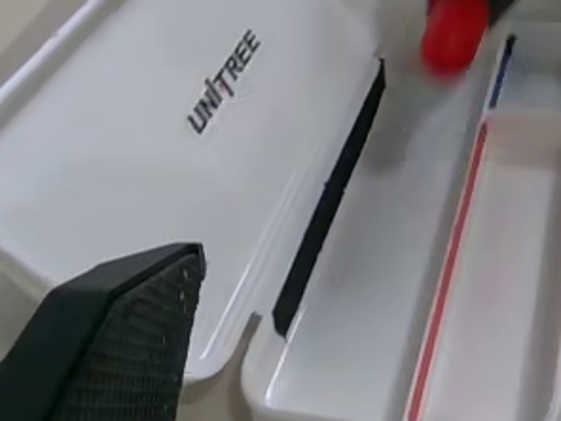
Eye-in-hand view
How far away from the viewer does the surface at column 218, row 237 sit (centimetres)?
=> 22.5 cm
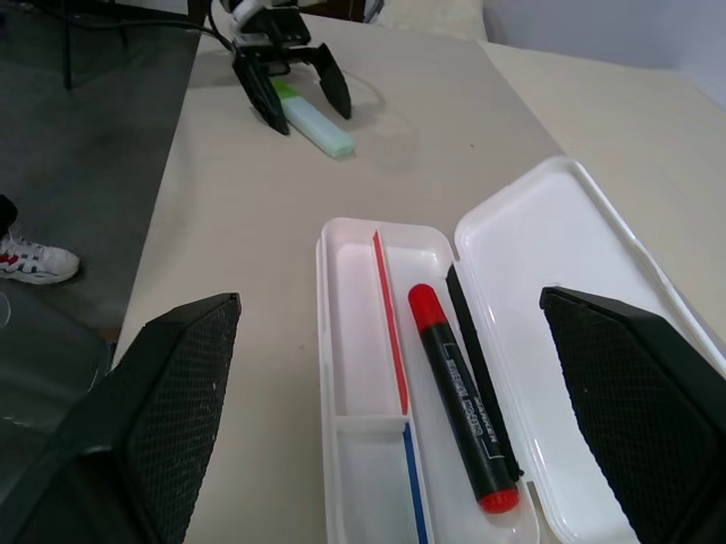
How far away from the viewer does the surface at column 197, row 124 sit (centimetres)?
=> 37.2 cm
